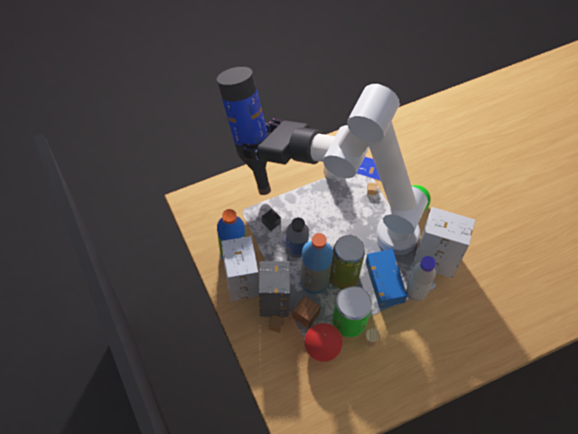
<question>What distance separates the block near <306, 312> from the camera?</question>
<answer>1.62 meters</answer>
<question>From the viewpoint of this shot, is the box near <240, 268> under 4 meters away?</question>
<answer>Yes</answer>
<question>What's the distance from my viewpoint to the bottle near <316, 264>?</question>
<answer>1.56 meters</answer>
<question>Which is at a greater distance from the camera, the point at <110, 218> or the point at <434, 250>?</question>
<answer>The point at <110, 218></answer>
